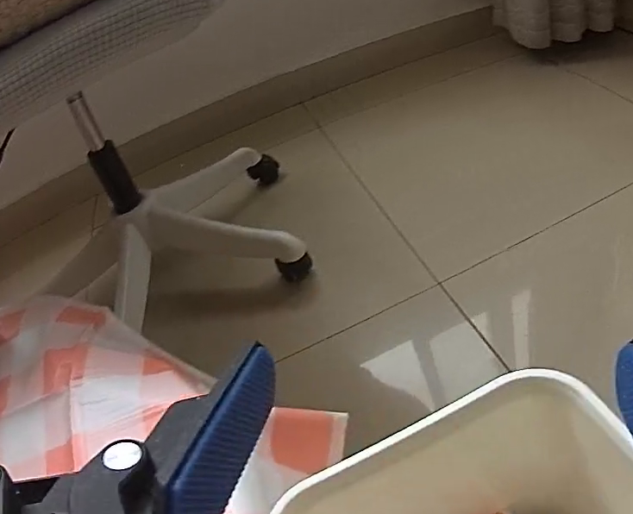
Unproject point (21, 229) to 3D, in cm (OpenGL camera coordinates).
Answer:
(-82.2, 5.4, -130.3)

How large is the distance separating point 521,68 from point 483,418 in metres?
1.08

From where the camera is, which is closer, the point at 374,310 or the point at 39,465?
the point at 39,465

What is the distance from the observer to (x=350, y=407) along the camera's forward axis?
2.145 feet

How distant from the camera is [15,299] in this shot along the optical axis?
1.10 m

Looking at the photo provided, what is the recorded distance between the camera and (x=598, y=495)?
1.043ft

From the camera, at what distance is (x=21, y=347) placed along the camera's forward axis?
1.664 ft

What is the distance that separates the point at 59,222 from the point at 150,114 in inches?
14.52

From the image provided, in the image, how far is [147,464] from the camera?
0.268ft

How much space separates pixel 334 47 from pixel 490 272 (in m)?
0.81

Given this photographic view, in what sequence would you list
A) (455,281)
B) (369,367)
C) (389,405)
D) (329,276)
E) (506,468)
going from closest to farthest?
1. (506,468)
2. (389,405)
3. (369,367)
4. (455,281)
5. (329,276)

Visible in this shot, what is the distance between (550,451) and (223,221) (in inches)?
31.96

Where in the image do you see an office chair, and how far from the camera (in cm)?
(47, 35), 45.8 cm

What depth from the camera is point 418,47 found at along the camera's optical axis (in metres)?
1.32

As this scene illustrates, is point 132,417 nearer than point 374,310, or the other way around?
point 132,417

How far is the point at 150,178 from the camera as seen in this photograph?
1289 millimetres

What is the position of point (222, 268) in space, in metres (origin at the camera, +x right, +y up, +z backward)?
(-0.166, -0.022, -0.928)

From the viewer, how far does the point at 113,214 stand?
0.85 metres
